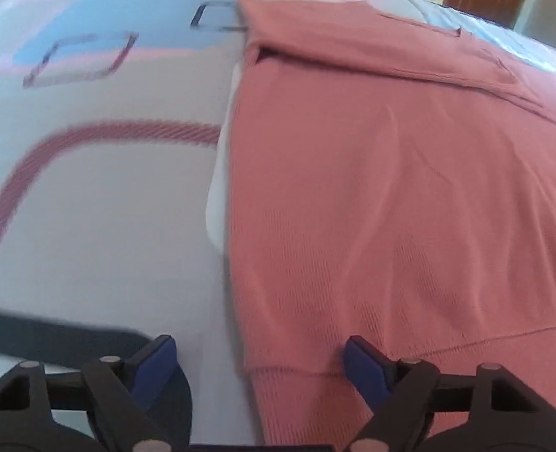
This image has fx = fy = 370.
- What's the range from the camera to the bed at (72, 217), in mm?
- about 174 millimeters
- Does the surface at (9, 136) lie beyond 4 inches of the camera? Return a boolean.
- true
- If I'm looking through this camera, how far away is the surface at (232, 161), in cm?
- about 21.2 centimeters
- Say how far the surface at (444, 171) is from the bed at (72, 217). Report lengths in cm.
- about 23.7 centimeters
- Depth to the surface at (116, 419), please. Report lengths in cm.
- about 6.3 centimeters
